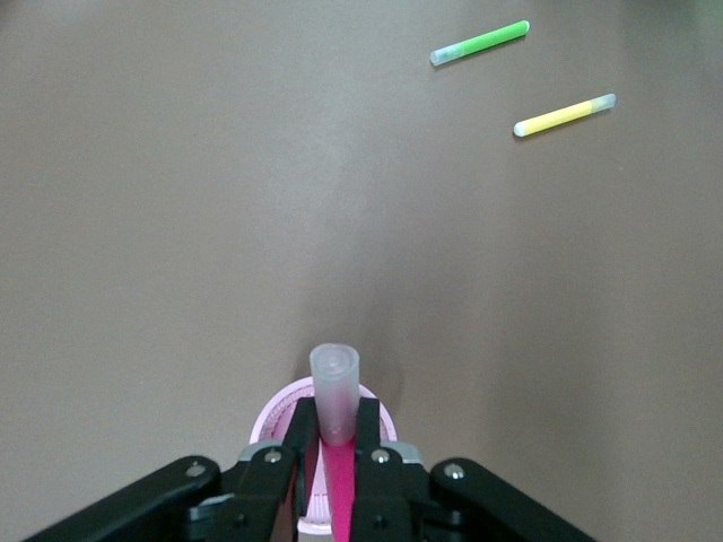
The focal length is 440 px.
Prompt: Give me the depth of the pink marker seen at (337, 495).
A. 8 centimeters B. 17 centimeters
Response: B

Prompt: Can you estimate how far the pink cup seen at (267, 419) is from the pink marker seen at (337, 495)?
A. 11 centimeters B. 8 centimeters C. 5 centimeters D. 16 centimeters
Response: A

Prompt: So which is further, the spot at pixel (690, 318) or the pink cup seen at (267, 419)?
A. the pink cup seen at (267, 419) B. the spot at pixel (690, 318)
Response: B

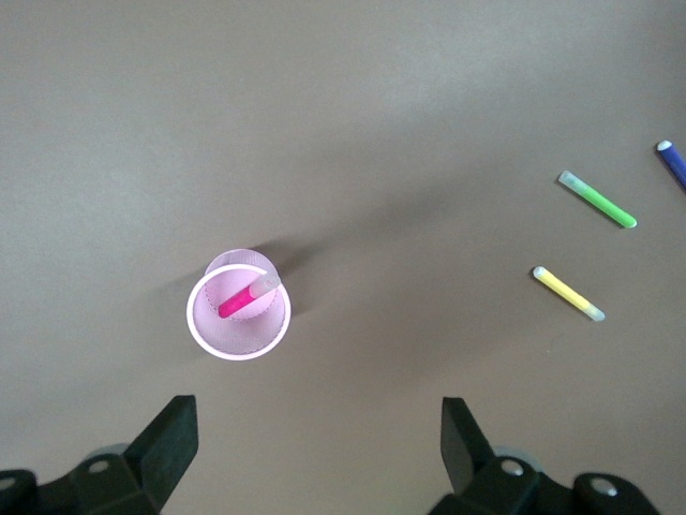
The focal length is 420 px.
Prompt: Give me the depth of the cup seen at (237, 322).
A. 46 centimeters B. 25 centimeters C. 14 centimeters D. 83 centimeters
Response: A

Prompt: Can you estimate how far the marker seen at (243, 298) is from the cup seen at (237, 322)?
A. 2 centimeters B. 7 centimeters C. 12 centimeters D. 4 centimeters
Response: B

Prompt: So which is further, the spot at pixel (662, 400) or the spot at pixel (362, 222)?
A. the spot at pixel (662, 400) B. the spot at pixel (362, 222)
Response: A

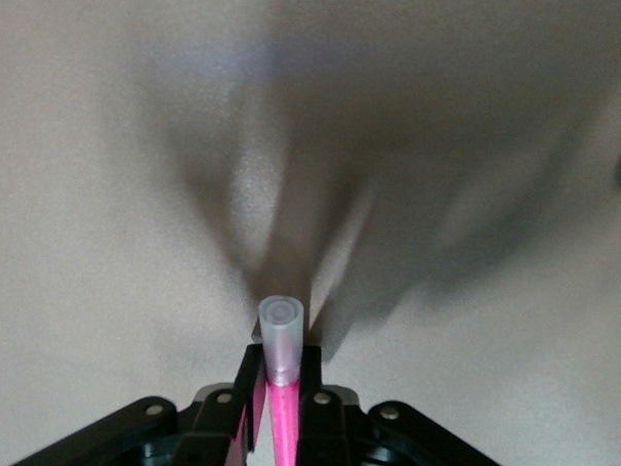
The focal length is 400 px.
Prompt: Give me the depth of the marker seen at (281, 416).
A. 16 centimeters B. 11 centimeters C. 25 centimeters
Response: A

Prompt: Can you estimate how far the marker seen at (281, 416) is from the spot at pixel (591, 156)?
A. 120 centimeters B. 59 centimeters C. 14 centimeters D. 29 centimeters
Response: C

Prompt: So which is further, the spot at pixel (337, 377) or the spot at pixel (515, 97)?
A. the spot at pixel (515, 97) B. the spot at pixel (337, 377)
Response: B

